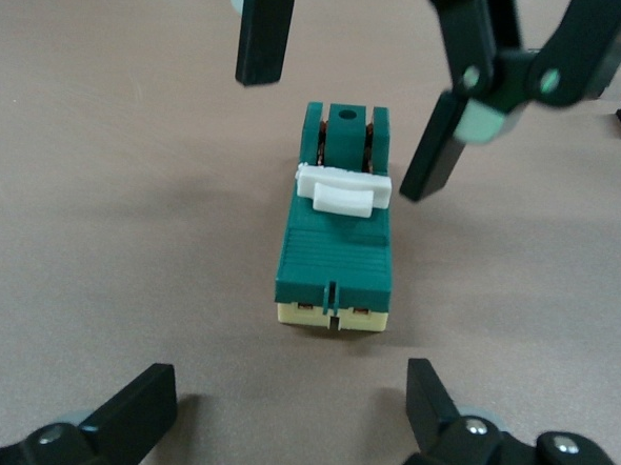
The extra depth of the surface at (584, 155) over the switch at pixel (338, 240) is 0.098 m.
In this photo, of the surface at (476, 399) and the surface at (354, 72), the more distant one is the surface at (354, 72).
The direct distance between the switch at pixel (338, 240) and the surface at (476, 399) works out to 0.078 m.
